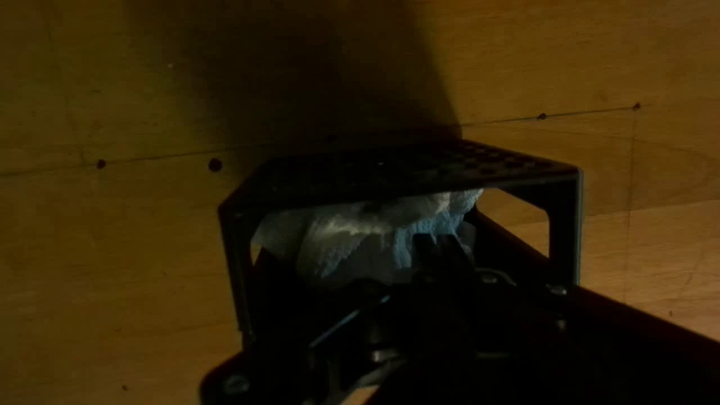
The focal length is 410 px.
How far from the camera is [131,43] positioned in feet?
0.816

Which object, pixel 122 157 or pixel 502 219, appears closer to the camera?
pixel 122 157

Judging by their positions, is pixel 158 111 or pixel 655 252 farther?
pixel 655 252

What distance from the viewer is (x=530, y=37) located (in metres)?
0.270

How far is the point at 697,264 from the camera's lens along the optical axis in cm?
32.7

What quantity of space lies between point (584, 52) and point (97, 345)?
0.394 m

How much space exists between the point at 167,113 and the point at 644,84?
32.0 cm

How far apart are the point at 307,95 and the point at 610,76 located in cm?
20.6

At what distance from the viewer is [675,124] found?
0.296m

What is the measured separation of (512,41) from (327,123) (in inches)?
5.22

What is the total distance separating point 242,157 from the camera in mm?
271

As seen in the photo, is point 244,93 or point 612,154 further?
point 612,154

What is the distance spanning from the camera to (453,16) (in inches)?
10.34

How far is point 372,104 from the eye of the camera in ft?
0.890

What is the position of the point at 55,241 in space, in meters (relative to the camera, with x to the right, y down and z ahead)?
(-0.203, 0.024, 0.273)

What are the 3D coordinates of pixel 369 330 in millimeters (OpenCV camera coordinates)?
(2, 36, 119)

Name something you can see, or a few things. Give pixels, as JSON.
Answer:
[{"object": "crumpled cloth", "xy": [346, 227]}, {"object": "lattice-sided black box", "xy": [360, 176]}]

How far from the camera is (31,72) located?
0.812ft
